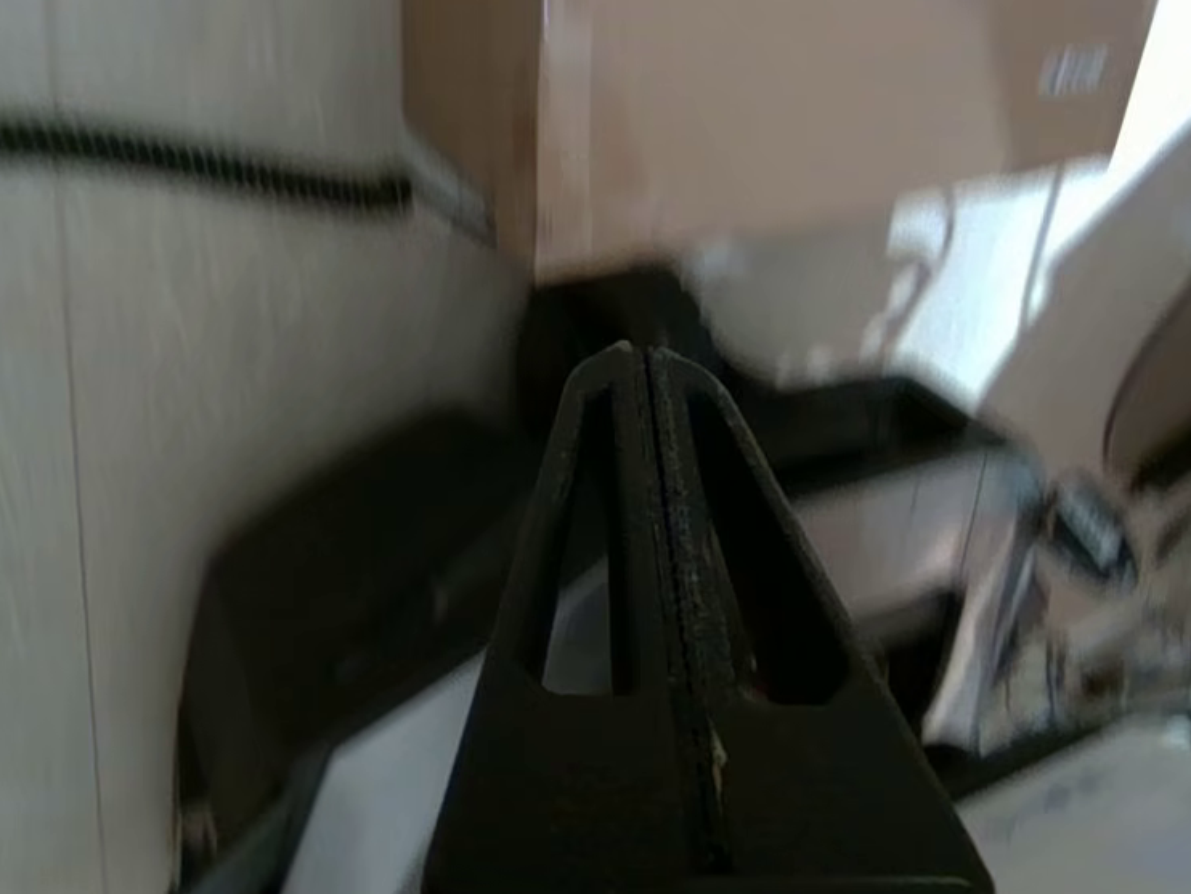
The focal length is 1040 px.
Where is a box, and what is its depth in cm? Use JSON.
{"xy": [753, 32], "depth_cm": 42.1}
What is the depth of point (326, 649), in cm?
51.7
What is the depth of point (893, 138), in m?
0.483
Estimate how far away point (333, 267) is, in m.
0.574
